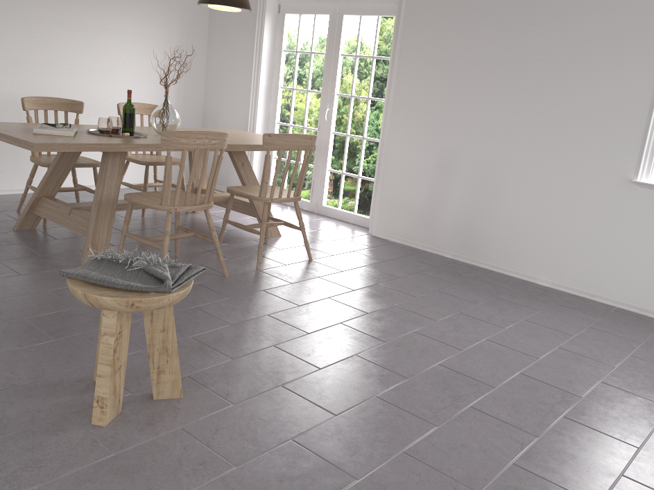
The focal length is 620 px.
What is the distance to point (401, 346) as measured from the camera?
3.10 m

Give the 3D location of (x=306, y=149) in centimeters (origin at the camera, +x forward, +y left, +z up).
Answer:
(417, 14, 65)

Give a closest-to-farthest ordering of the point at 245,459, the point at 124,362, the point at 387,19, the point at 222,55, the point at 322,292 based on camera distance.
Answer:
the point at 245,459 < the point at 124,362 < the point at 322,292 < the point at 387,19 < the point at 222,55

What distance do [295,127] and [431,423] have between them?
4260 millimetres

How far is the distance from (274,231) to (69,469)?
320cm

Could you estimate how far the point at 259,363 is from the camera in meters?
2.74

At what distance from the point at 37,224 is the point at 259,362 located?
254 centimetres

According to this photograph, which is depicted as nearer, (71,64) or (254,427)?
(254,427)

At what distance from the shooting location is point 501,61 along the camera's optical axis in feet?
14.7

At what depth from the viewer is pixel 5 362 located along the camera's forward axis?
8.22 ft

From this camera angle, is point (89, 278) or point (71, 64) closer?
point (89, 278)

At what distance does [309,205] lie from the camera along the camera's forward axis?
616 cm

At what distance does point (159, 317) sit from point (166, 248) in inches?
52.2

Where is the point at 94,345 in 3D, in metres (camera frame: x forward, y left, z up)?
(2.74, 1.03, -0.44)

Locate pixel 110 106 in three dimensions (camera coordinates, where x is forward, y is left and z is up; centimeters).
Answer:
(593, 208, 134)

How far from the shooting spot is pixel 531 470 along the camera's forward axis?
2160mm

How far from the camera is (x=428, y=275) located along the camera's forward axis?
440 centimetres

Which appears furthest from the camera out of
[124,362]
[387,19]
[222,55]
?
[222,55]

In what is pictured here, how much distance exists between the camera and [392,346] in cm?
309

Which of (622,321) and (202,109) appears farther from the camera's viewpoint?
(202,109)

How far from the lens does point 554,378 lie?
2.93m

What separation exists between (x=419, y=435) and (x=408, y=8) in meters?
3.72

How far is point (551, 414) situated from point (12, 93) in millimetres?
4903
